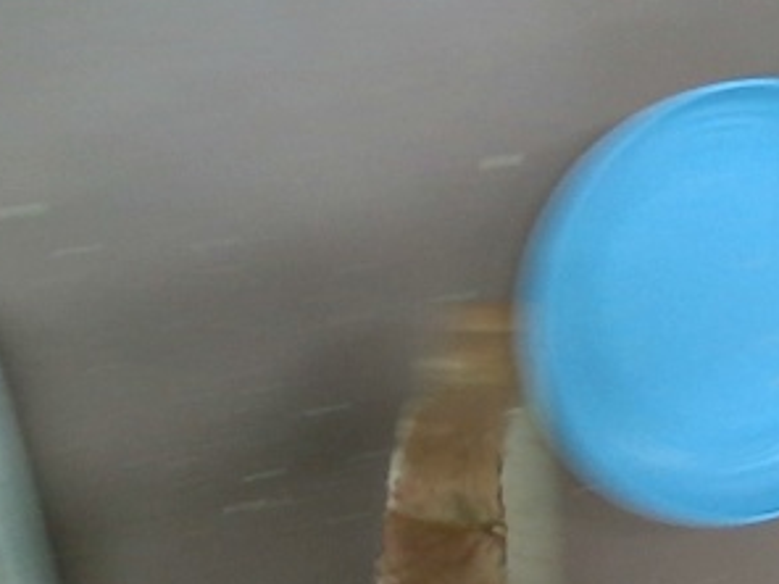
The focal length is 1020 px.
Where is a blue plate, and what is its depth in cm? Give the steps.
Position in the image: (746, 280)
Endpoints: (744, 80), (744, 522)
Span in the image = 522 - 80 = 442 px
True span ~ 20.0 cm
Distance from the camera = focal length * true span / span in the image = 1020 * 20.0 / 442 = 46.2 cm
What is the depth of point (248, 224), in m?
0.42
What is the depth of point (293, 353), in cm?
44.0
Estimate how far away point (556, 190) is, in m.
0.44
